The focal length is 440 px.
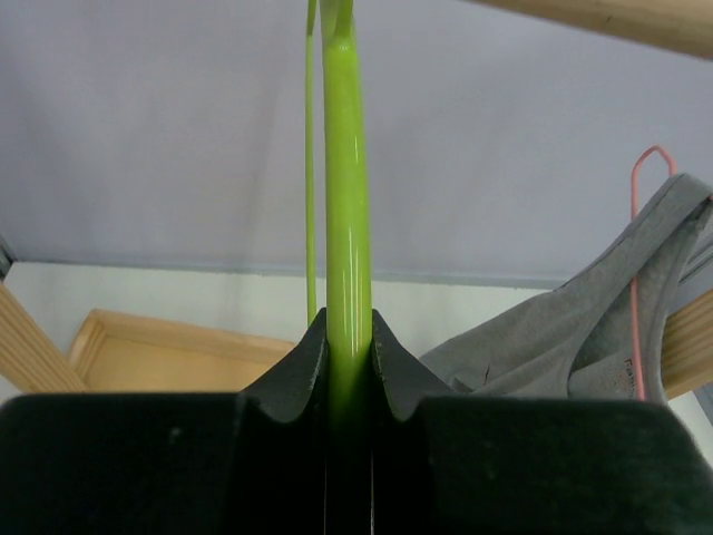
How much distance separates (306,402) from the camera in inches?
2.95

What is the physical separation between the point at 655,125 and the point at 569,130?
118mm

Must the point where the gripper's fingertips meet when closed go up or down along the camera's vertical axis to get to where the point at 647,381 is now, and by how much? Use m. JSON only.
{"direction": "down", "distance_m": 0.059}

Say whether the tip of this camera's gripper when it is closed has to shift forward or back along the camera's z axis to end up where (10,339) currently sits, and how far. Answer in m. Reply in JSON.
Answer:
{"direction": "forward", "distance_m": 0.203}

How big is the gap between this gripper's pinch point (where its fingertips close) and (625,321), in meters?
0.282

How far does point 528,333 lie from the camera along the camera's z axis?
452 mm

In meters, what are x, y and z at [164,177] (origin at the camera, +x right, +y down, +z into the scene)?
(-0.249, -0.119, 0.560)

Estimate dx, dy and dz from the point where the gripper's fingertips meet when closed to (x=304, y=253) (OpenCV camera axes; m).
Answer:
(-0.082, -0.044, 0.555)

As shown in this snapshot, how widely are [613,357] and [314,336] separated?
307mm

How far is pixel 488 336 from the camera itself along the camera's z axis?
1.693ft

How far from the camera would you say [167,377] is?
1.902ft

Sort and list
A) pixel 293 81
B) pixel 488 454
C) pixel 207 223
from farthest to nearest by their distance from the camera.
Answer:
pixel 207 223
pixel 293 81
pixel 488 454

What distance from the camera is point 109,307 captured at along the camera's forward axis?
64.1 centimetres

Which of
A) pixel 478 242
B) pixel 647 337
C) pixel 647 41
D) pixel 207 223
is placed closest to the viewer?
pixel 647 41

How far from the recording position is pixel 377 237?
69.1cm

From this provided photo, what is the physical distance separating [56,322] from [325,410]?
25.85 inches

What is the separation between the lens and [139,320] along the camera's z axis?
582 millimetres

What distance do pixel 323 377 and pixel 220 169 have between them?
0.511 m

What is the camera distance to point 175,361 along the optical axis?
0.595m

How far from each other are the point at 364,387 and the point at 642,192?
0.731 metres

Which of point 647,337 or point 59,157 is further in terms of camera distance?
point 59,157

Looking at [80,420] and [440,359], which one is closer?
[80,420]

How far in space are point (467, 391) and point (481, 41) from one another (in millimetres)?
400

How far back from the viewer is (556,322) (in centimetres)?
41.0

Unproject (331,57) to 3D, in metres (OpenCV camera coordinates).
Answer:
(-0.008, -0.065, 0.133)

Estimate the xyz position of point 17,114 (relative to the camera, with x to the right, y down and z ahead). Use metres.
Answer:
(-0.374, -0.171, 0.475)
